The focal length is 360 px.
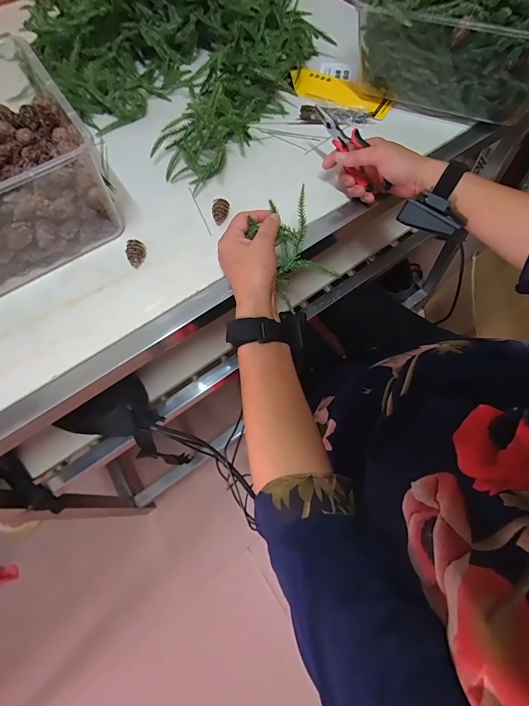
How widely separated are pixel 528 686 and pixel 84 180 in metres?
0.55

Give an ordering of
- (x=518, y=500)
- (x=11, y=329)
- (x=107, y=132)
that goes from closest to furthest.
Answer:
(x=518, y=500)
(x=11, y=329)
(x=107, y=132)

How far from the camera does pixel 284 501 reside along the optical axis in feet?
1.03

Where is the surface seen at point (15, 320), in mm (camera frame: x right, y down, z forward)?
(-302, -46, 458)

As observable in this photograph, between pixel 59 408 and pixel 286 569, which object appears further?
pixel 59 408

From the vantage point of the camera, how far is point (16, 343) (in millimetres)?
449

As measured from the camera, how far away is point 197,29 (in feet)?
1.94

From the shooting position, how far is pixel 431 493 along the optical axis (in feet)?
0.79

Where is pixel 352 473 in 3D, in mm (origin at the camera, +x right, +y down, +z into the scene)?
(94, 120, 394)

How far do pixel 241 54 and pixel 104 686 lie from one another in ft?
4.85

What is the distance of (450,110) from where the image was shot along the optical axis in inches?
19.77

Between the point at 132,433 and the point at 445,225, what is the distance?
1.689 ft

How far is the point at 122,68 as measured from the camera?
601mm

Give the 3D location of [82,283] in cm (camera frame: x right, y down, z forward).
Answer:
(-23.2, -9.5, 46.9)

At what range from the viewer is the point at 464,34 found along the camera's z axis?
1.301ft

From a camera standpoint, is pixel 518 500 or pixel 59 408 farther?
pixel 59 408

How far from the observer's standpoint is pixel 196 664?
1.16 m

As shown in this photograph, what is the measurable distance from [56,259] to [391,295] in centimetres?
83.9

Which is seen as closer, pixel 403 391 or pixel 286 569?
pixel 286 569

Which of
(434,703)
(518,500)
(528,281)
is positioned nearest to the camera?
(434,703)

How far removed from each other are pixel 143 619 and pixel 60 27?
1441mm

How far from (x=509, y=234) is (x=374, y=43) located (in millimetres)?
359

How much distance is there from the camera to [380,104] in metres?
0.53
